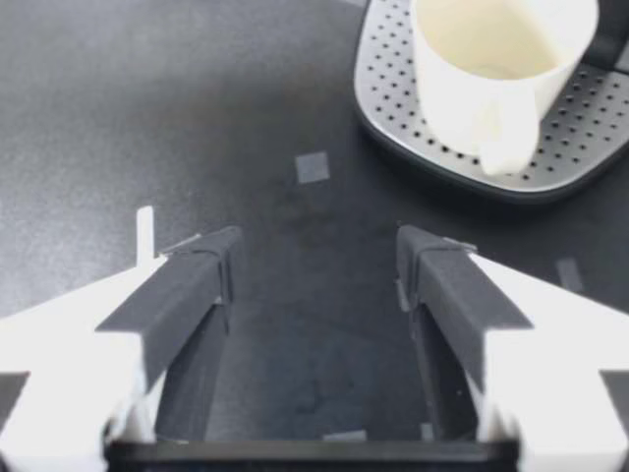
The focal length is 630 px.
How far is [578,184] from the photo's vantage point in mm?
333

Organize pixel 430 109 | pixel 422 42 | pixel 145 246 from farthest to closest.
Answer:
pixel 145 246
pixel 430 109
pixel 422 42

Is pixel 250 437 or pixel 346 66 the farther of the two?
pixel 346 66

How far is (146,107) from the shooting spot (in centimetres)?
41.8

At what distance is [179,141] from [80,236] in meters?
0.09

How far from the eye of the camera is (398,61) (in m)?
0.36

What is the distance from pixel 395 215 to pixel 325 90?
0.320ft

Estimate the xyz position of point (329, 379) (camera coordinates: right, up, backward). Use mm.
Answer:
(10, -74, -346)

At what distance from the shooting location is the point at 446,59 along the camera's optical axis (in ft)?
1.15

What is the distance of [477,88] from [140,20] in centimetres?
27.5

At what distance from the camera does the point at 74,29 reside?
1.472ft

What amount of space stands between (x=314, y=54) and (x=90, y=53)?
159mm

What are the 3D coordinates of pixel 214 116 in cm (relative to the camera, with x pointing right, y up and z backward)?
(-6.3, 8.4, -40.9)

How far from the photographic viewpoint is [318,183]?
38.5cm

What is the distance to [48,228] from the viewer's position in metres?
0.40

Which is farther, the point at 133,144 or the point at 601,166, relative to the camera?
the point at 133,144

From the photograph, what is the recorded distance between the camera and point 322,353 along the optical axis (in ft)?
1.15

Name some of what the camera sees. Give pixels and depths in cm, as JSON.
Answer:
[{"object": "cup", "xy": [497, 68], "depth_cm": 35.9}, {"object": "tray", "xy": [394, 108], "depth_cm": 35.5}]
